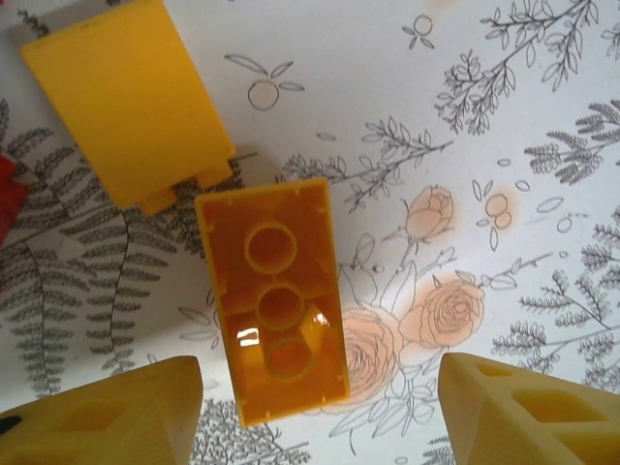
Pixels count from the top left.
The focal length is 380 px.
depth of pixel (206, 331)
Pixel (206, 331) is at a depth of 11.7 centimeters.
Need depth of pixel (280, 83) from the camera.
Measured from the camera, pixel (280, 83) is 10.6 centimeters away.
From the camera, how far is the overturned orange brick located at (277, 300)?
As far as I can tell, the overturned orange brick located at (277, 300) is 10.0 centimeters from the camera.
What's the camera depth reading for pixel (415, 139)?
As far as I can tell, pixel (415, 139) is 11.9 centimeters from the camera.
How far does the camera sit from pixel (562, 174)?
Measured from the camera, pixel (562, 174) is 13.5 centimeters away.
